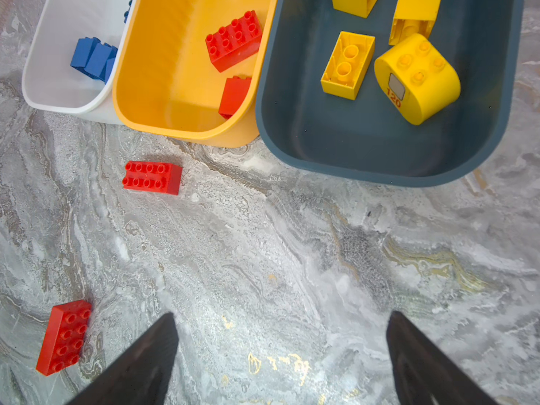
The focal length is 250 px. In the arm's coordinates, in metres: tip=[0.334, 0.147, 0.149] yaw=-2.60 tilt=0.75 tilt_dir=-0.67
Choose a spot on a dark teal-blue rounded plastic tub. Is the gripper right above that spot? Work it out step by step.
Dark teal-blue rounded plastic tub: pixel (330, 134)
Where the gripper would land: (324, 279)
Error right in the picture ≈ 0.012 m
Error up in the picture ≈ 0.126 m
Picture right, in the arm's axes = (cos(yaw), sin(yaw)) = (cos(-2.60), sin(-2.60)) = (-0.857, -0.516)
Picture up, in the arm's axes = (-sin(yaw), cos(yaw)) = (0.516, -0.857)
Move = error right · picture right + error up · picture up = 0.012 · (-0.857, -0.516) + 0.126 · (0.516, -0.857) = (0.055, -0.114) m
Target = tip + move = (0.334, 0.147) + (0.055, -0.114) = (0.389, 0.033) m
Distance to move = √(0.055² + (-0.114)²) = 0.127 m
Lined up (within 0.02 m)? 0.127 ≥ 0.02, so no
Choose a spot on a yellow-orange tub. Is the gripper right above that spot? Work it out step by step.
Yellow-orange tub: pixel (169, 83)
Where the gripper would land: (324, 279)
Error right in the picture ≈ -0.179 m
Error up in the picture ≈ 0.211 m
Picture right, in the arm's axes = (cos(yaw), sin(yaw)) = (cos(-2.60), sin(-2.60)) = (-0.857, -0.516)
Picture up, in the arm's axes = (-sin(yaw), cos(yaw)) = (0.516, -0.857)
Move = error right · picture right + error up · picture up = -0.179 · (-0.857, -0.516) + 0.211 · (0.516, -0.857) = (0.262, -0.088) m
Target = tip + move = (0.334, 0.147) + (0.262, -0.088) = (0.596, 0.059) m
Distance to move = √(0.262² + (-0.088)²) = 0.276 m
Lined up (within 0.02 m)? 0.276 ≥ 0.02, so no
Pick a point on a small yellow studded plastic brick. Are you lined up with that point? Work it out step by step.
Small yellow studded plastic brick: pixel (417, 78)
Where the gripper would land: (324, 279)
Error right in the picture ≈ 0.081 m
Error up in the picture ≈ 0.142 m
Picture right, in the arm's axes = (cos(yaw), sin(yaw)) = (cos(-2.60), sin(-2.60)) = (-0.857, -0.516)
Picture up, in the arm's axes = (-sin(yaw), cos(yaw)) = (0.516, -0.857)
Move = error right · picture right + error up · picture up = 0.081 · (-0.857, -0.516) + 0.142 · (0.516, -0.857) = (0.004, -0.163) m
Target = tip + move = (0.334, 0.147) + (0.004, -0.163) = (0.338, -0.016) m
Distance to move = √(0.004² + (-0.163)²) = 0.163 m
Lined up (within 0.02 m)? 0.163 ≥ 0.02, so no
